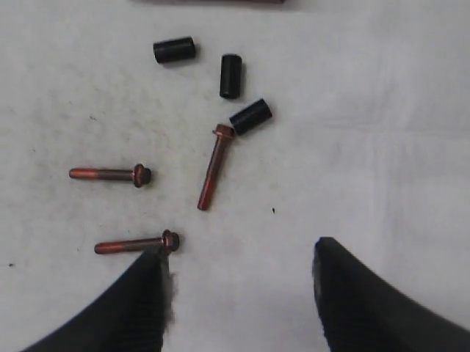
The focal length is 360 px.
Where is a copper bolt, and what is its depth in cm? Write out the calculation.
Pixel: (224, 132)
Edge pixels: (197, 207), (226, 125)
Size in pixels = √((226 - 197)² + (207 - 125)²) = 87 px
Physical size ≈ 7.4 cm
Depth = focal length × physical size / size in pixels = 360 × 7.4 / 87 = 30.6 cm
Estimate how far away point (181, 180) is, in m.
0.314
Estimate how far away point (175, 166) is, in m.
0.315
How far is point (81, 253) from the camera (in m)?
0.318
